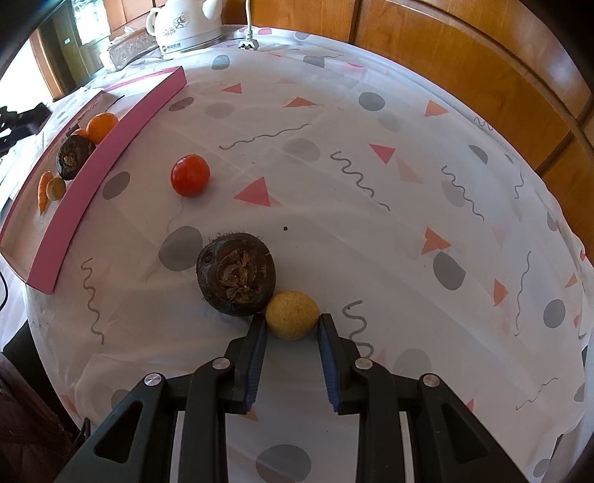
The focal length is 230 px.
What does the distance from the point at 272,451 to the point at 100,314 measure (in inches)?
5.38

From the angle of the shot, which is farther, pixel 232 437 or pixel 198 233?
pixel 198 233

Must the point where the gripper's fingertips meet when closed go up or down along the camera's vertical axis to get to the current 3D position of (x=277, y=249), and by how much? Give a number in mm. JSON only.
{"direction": "up", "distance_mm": 42}

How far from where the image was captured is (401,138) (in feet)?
0.617

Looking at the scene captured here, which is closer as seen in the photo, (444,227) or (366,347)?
(366,347)

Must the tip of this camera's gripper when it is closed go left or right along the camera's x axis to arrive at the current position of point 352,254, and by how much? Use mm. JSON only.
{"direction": "right", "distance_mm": 37}

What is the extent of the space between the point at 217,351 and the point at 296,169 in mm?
135

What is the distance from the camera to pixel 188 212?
142mm

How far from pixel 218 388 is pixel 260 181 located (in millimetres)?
133

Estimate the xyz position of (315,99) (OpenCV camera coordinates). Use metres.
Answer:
(0.025, -0.173, 0.202)

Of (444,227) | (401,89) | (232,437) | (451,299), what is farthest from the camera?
(401,89)

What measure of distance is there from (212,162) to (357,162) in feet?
0.382

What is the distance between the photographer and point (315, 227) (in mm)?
144

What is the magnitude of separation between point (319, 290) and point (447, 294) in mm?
93

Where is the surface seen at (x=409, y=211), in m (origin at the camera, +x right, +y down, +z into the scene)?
(0.089, -0.036, 0.155)

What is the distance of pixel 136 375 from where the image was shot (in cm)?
9.9

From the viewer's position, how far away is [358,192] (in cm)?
15.8

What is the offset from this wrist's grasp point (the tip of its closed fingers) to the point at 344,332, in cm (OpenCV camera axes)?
(2.8, 0.4, -0.8)

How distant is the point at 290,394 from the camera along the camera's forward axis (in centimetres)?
10.5

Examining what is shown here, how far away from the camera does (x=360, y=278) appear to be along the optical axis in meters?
0.133

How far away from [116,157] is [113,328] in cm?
15.8

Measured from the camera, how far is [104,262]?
123 mm

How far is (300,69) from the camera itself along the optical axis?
0.210 meters

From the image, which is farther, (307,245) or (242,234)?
(307,245)

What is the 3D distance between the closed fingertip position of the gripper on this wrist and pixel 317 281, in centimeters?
2.8

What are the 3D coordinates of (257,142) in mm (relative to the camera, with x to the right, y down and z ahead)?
(-29, -97, 170)

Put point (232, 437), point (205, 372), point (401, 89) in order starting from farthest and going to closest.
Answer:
point (401, 89), point (232, 437), point (205, 372)
